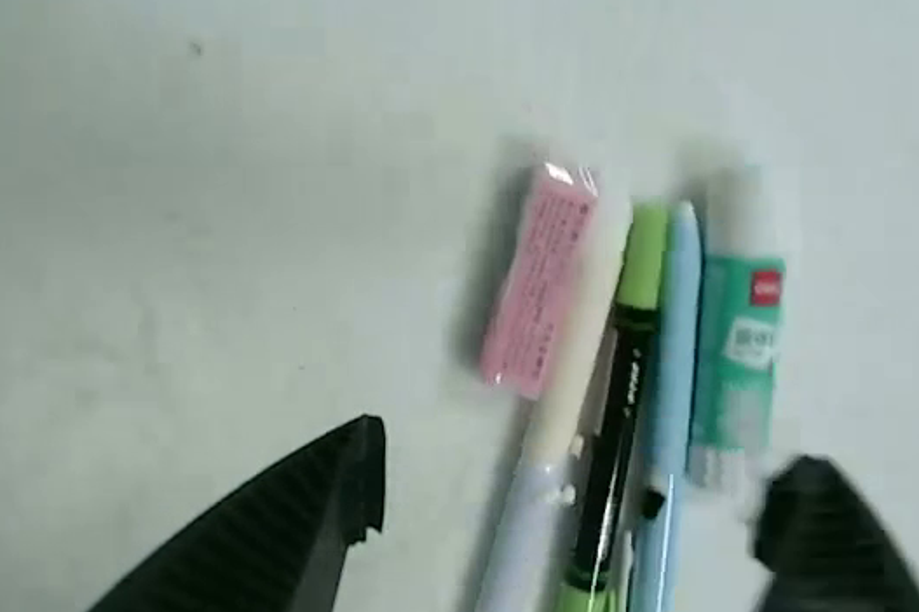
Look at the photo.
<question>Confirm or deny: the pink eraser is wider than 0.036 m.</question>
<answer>No.</answer>
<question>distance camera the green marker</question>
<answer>0.224 m.</answer>
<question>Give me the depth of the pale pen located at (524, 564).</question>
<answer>0.227 m.</answer>
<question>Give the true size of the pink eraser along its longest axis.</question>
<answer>0.061 m.</answer>
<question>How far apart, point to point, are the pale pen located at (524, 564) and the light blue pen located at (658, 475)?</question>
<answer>0.046 m.</answer>
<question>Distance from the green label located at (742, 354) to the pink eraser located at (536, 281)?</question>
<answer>0.059 m.</answer>
